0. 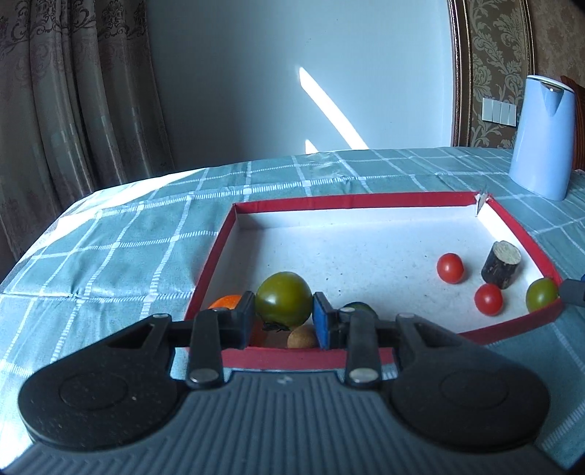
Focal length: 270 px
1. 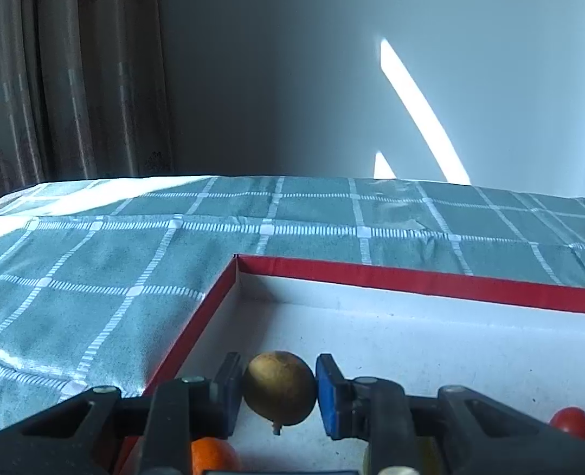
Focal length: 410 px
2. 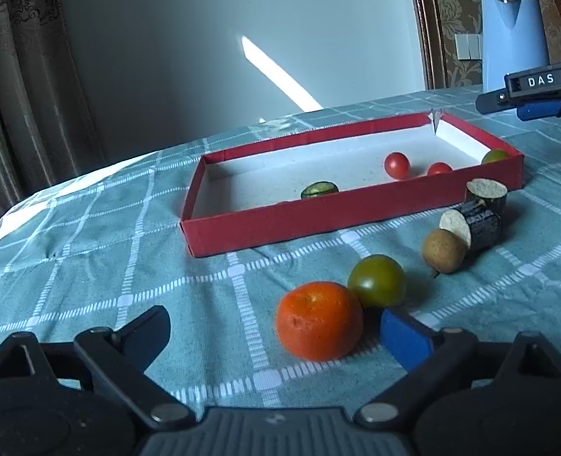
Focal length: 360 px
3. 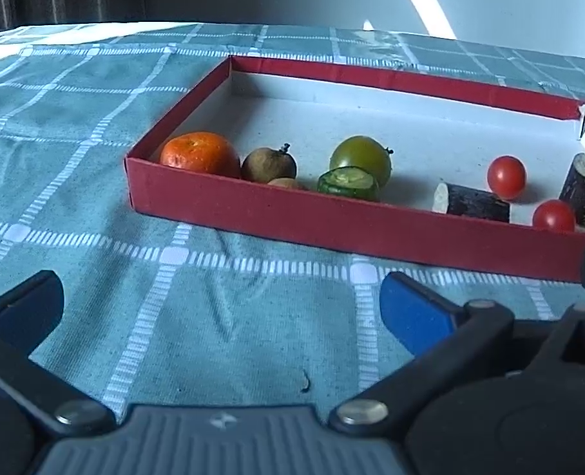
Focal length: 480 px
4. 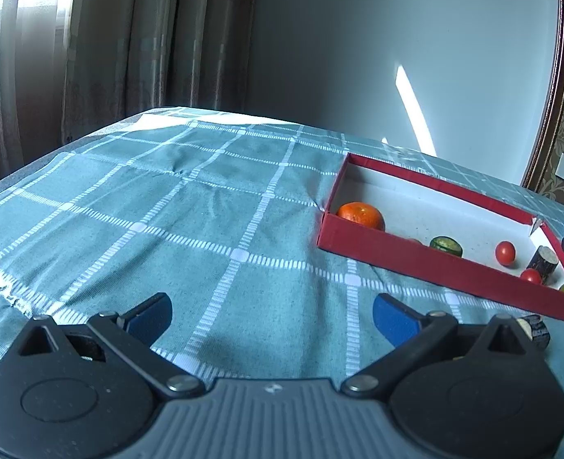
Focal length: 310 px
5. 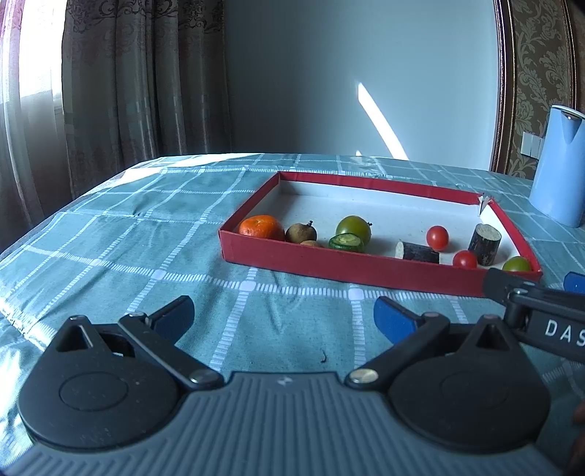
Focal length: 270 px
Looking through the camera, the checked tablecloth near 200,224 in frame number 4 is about 26 cm away.
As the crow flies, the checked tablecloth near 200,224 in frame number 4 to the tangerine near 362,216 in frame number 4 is 14 cm.
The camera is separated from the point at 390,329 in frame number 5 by 11 cm.
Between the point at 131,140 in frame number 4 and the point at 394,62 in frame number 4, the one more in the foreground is the point at 131,140 in frame number 4.
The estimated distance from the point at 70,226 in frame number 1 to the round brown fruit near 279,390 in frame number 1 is 36 cm.
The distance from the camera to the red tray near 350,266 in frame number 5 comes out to 21 cm.
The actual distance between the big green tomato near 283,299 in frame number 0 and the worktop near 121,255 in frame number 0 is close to 25 cm.
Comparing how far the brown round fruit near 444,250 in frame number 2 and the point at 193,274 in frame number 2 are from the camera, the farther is the point at 193,274 in frame number 2.
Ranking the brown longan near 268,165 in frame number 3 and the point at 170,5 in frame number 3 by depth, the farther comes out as the point at 170,5 in frame number 3.
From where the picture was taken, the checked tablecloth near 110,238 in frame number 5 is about 29 cm away.
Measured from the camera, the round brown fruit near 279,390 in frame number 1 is 13 cm away.
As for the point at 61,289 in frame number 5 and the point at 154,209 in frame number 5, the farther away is the point at 154,209 in frame number 5.
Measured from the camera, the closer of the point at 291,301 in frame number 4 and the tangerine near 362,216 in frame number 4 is the point at 291,301 in frame number 4.
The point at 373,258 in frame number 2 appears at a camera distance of 19 cm.
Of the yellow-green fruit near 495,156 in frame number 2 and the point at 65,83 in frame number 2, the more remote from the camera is the point at 65,83 in frame number 2.
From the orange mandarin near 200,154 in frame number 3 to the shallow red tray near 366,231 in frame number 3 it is 9 cm.
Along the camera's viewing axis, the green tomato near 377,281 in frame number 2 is 18 cm out.
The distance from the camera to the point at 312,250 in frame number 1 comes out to 35 cm.
